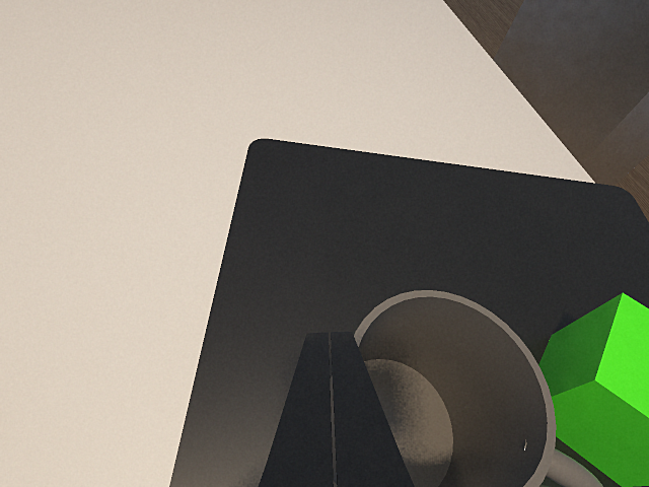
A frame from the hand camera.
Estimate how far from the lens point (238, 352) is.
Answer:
about 20.6 cm
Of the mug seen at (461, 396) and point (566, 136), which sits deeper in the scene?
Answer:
point (566, 136)
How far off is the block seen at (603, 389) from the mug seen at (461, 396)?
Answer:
about 5.9 cm
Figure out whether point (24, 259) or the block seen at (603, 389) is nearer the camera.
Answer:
the block seen at (603, 389)
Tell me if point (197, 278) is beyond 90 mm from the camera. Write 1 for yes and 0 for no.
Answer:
1
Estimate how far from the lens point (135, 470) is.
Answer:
about 17.0 cm
